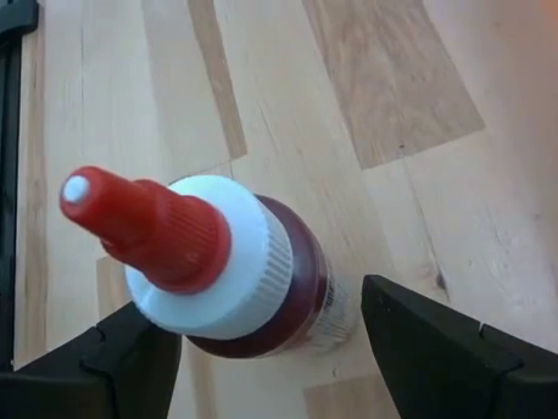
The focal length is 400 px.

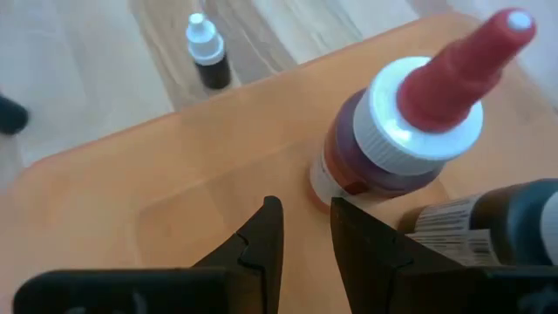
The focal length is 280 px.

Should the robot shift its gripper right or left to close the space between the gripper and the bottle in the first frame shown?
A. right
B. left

B

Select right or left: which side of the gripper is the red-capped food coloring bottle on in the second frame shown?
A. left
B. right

B

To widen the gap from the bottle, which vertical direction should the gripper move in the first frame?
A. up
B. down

B

